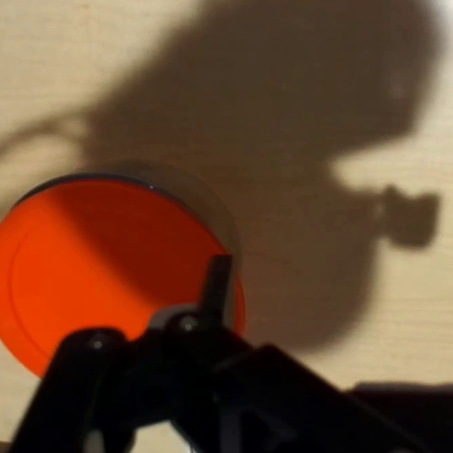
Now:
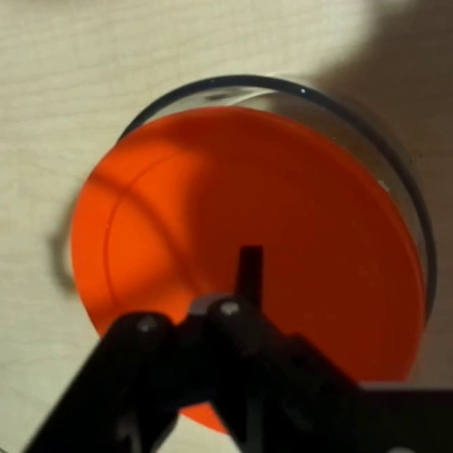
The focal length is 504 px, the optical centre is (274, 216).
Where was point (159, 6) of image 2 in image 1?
[39, 91]
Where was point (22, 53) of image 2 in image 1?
out of view
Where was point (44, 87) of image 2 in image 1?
out of view
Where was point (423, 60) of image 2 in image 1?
[237, 156]
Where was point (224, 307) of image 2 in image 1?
on the gripper
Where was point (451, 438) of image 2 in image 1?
on the gripper
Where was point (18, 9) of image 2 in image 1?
out of view
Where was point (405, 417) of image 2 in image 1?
on the gripper
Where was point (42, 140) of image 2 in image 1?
out of view
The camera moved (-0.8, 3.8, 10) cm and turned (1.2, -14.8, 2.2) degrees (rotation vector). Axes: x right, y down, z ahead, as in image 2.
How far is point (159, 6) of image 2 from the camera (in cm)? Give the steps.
Match in image 1: (39, 91)
Lens distortion: small
Corrected for the turn = (39, 91) rotated by (-1.2, 14.8, -2.2) degrees = (180, 118)
Parallax in y = 118 − 6 = 112 px
Pixels from centre = 118 − 216 = -98 px
Depth = (focal length × move down − pixels from centre × move ahead) ÷ parallax = (504 × 3.8 − (-98) × 10) ÷ 112 = (1915.2 − (-980)) ÷ 112 = 2895.2 ÷ 112 = 25.8 cm
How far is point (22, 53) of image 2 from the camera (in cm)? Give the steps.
Match in image 1: out of view, so can't triangulate
Depth by eye ≈ 29.5 cm
